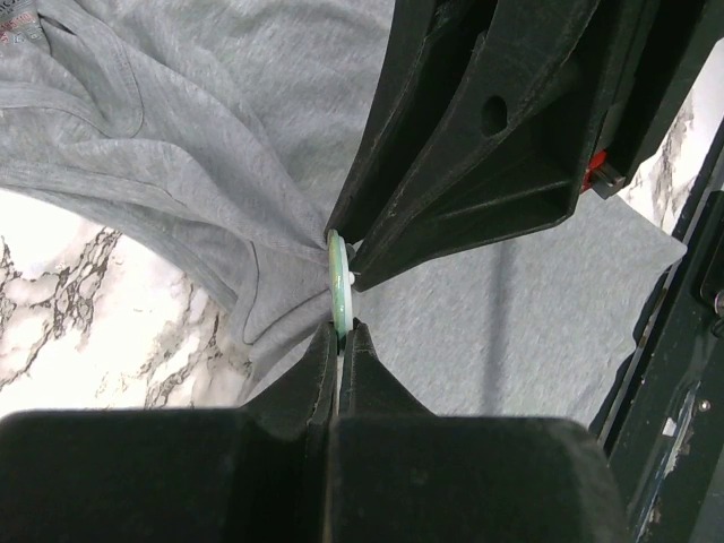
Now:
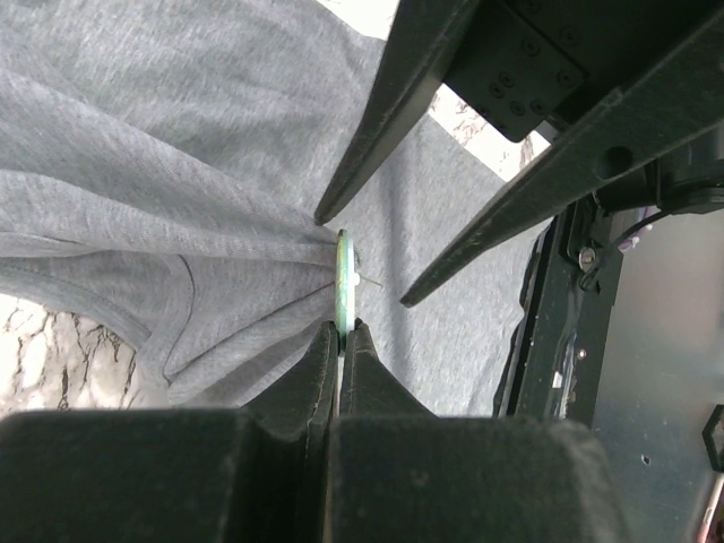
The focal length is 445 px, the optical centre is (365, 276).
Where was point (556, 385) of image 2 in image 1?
[666, 432]
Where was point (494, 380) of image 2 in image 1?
[592, 408]
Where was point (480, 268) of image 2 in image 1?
[592, 293]
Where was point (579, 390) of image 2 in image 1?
[695, 445]
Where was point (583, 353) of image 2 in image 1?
[706, 405]
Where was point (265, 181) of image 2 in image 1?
hidden
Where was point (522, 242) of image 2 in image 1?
[644, 274]
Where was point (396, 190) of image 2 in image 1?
hidden
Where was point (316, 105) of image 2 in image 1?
hidden
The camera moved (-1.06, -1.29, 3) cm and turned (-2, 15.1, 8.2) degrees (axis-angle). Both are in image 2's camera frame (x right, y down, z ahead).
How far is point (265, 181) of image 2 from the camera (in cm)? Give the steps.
Match in image 1: hidden, so can't triangulate
Depth ≈ 26.9 cm
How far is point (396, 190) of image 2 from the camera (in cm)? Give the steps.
Match in image 1: hidden, so can't triangulate
Depth ≈ 32.7 cm
